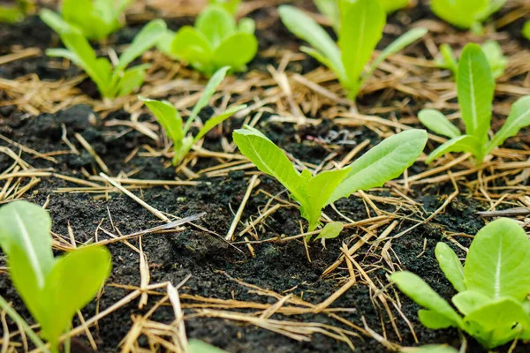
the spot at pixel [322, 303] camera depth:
38.9cm
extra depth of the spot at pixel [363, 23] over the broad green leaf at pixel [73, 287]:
18.2cm
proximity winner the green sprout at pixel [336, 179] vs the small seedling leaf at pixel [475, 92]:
the green sprout
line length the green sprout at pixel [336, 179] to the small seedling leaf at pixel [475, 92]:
13.8cm
